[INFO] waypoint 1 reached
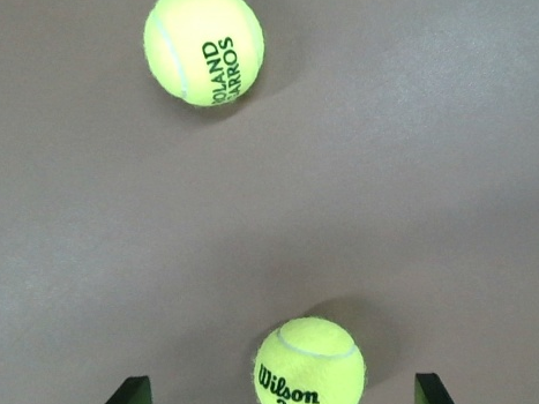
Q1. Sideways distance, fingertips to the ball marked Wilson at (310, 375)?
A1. Right 1.0 cm

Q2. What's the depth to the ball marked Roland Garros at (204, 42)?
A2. 23.2 cm

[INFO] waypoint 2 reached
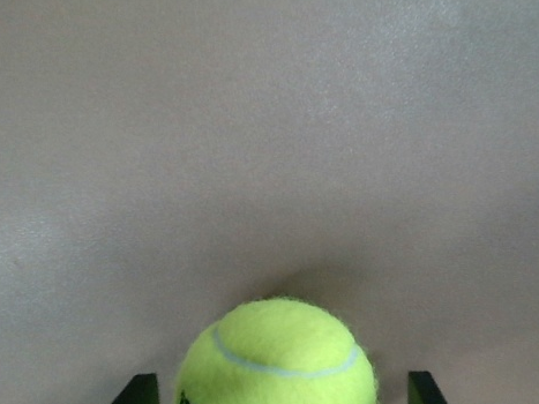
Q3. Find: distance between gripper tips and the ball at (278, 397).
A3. 4.0 cm

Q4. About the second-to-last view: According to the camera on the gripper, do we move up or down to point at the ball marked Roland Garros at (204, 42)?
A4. Up

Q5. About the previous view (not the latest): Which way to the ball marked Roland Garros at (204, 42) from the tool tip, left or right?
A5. Left

